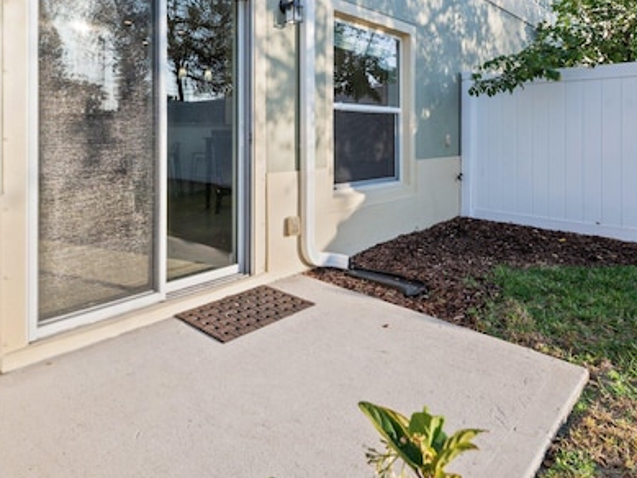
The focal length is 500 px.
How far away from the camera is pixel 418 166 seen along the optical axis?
5.90 meters

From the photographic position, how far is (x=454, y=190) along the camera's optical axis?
6714 millimetres

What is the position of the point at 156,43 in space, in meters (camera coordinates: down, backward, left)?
(-1.22, -2.94, 1.01)

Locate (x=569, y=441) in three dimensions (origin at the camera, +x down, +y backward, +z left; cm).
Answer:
(82, -233, -101)

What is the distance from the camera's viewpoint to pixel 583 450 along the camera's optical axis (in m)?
2.27

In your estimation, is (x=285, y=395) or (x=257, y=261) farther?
(x=257, y=261)

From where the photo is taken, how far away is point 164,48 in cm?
294

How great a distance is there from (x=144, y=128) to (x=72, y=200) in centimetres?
64

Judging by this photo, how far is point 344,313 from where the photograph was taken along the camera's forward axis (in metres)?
3.46

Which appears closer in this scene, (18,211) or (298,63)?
(18,211)

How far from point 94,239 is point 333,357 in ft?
4.98

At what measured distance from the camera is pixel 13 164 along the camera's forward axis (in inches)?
90.8

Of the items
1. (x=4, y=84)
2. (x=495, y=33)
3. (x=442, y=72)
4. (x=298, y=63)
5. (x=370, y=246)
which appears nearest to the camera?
(x=4, y=84)

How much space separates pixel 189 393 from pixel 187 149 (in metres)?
1.69

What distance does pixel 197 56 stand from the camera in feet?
11.0

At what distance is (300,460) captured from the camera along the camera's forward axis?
6.51 ft

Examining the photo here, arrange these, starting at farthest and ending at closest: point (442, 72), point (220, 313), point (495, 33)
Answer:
point (495, 33), point (442, 72), point (220, 313)

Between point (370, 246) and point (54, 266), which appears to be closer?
point (54, 266)

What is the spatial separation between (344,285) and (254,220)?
2.93 feet

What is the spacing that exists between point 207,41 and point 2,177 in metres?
1.78

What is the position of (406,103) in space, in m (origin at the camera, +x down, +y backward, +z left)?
(-1.51, -5.68, -0.95)

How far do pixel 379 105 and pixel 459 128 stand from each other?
1740 mm

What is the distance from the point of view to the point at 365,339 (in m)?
3.08
